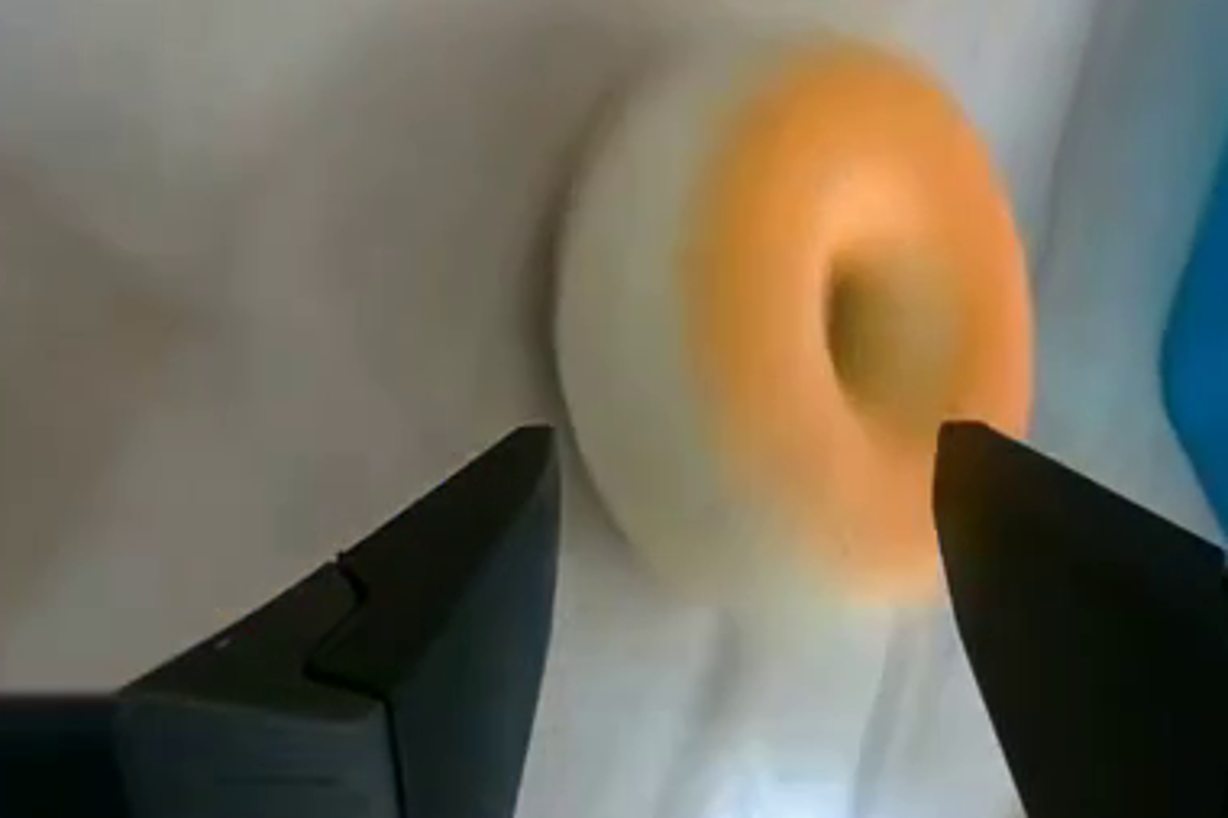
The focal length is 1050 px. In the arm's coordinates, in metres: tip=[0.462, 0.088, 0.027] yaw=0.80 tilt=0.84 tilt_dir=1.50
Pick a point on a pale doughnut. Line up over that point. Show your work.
Pale doughnut: at (790, 276)
Where the gripper would land: (687, 477)
Gap right in the picture ≈ 0.012 m
Gap up in the picture ≈ 0.025 m
Picture right, in the arm's axes = (cos(yaw), sin(yaw)) = (cos(0.80), sin(0.80)) = (0.697, 0.717)
Picture up, in the arm's axes = (-sin(yaw), cos(yaw)) = (-0.717, 0.697)
Move = gap right × picture right + gap up × picture up = 0.012 × (0.697, 0.717) + 0.025 × (-0.717, 0.697) = (-0.010, 0.026) m
Goal = tip + move = (0.462, 0.088) + (-0.010, 0.026) = (0.452, 0.114) m
Distance to move = √((-0.010)² + 0.026²) = 0.028 m
Lined up before the move (within 0.02 m)? 0.028 ≥ 0.02, so no
